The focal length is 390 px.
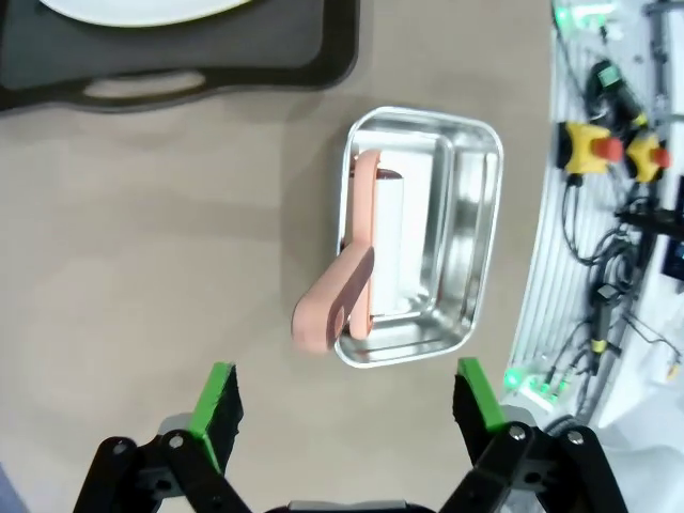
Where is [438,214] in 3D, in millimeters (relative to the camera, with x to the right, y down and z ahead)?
(85, -42, 329)

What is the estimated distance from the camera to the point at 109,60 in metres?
0.209

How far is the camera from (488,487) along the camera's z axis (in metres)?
0.074

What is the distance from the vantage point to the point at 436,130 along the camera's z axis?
0.291 metres

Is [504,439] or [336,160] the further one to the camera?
[336,160]

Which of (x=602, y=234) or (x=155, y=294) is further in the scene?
(x=602, y=234)

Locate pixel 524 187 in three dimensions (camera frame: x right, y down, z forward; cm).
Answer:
(18.4, -7.5, 35.6)

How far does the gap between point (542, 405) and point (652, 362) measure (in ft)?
2.035

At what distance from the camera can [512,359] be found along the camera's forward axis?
0.645 m

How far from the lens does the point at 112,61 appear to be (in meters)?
0.210

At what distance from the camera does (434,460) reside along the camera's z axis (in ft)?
1.444

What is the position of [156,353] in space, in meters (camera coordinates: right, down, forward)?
(-0.148, 0.073, 0.283)

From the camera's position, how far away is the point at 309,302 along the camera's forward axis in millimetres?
158

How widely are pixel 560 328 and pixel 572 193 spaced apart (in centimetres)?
26.9

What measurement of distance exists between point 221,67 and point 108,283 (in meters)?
0.177

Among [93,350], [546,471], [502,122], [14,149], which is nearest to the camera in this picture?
[546,471]

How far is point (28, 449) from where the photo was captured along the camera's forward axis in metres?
0.260

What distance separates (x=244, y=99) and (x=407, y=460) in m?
0.418

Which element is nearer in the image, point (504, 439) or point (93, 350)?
point (504, 439)

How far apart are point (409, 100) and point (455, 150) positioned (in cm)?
5.6

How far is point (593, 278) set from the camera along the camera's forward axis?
0.669 meters

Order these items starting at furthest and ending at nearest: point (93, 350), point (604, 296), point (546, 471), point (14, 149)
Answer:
point (604, 296) → point (93, 350) → point (14, 149) → point (546, 471)

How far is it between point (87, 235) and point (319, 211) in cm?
17.7
